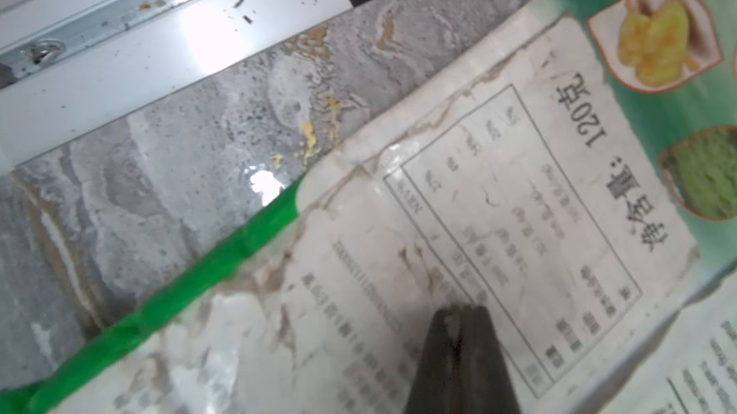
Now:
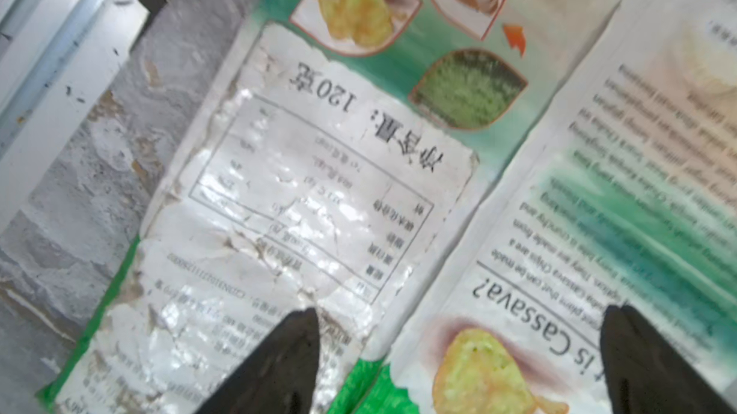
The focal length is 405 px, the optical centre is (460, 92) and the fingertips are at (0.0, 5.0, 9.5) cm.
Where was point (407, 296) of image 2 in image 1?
[576, 400]
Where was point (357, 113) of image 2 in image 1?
[599, 153]
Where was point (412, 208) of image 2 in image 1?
[619, 289]
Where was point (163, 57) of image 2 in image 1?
[408, 20]
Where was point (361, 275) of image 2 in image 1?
[538, 355]
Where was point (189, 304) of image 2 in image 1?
[333, 321]
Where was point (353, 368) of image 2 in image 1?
out of view
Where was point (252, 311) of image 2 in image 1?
[401, 356]
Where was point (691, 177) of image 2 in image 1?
out of view
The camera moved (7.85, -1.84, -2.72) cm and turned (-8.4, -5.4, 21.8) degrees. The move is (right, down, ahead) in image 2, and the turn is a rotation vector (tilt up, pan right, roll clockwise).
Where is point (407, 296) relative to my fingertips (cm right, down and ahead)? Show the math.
In image 1: (576, 400)
Lens distortion: small
Without the rotation = (576, 400) rotated by (8.4, 5.4, -21.8) degrees = (698, 260)
Shift in x = 698 - 407 = 291 px
Pixels from centre = 698 - 460 = 238 px
Depth = (focal length × move right - pixels from centre × move ahead) / shift = (405 × 7.85 - 238 × (-2.72)) / 291 = (3179.25 - (-647.36)) / 291 = 3826.61 / 291 = 13.1 cm
Right of the camera ≈ -1.7 cm
Down from the camera ≈ 6.2 cm
From the fingertips = (right, down, depth) - fingertips = (-1.7, 6.2, 13.1) - (0.0, 5.0, 9.5) = (-1.7, 1.2, 3.6) cm
Is that point where the fingertips would close? no
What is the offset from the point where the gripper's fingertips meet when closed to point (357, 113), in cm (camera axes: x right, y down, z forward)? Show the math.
In image 1: (599, 153)
Lens distortion: small
Without the rotation = (599, 153) rotated by (8.4, 5.4, -21.8) degrees = (644, 31)
Shift in x = 644 - 357 = 287 px
Pixels from centre = 644 - 460 = 184 px
Depth = (focal length × move right - pixels from centre × move ahead) / shift = (405 × 7.85 - 184 × (-2.72)) / 287 = (3179.25 - (-500.48)) / 287 = 3679.73 / 287 = 12.8 cm
Right of the camera = (x - centre x) × depth / focal length = (357 - 460) × 12.8 / 405 = -3.3 cm
Down from the camera = (y - centre y) × depth / focal length = (113 - 92) × 12.8 / 405 = 0.7 cm
From the fingertips = (right, down, depth) - fingertips = (-3.3, 0.7, 12.8) - (0.0, 5.0, 9.5) = (-3.3, -4.3, 3.3) cm
Is that point where the fingertips would close? no
